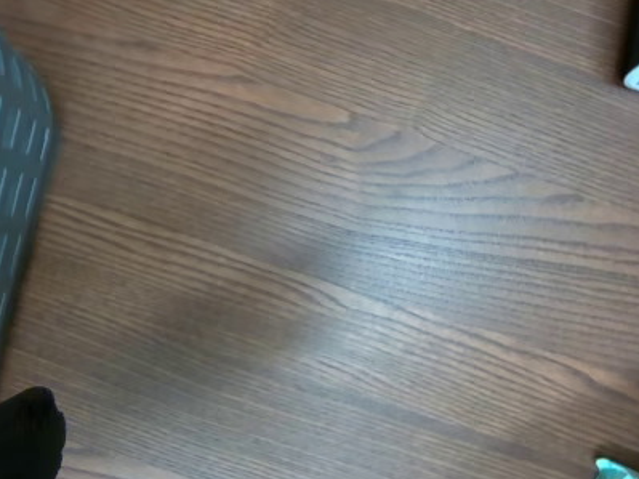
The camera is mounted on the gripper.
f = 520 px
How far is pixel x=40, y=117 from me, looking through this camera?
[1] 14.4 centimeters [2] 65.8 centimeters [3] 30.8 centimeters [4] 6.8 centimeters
[3] 30.8 centimeters
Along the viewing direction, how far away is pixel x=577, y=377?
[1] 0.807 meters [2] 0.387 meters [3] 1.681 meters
[2] 0.387 meters
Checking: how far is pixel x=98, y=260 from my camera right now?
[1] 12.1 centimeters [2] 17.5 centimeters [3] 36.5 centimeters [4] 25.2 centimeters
[3] 36.5 centimeters
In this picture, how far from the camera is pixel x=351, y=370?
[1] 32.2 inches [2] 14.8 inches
[2] 14.8 inches
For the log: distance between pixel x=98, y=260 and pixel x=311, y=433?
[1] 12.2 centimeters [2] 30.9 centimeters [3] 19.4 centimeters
[3] 19.4 centimeters
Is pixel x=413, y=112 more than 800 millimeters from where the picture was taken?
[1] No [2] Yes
[1] No
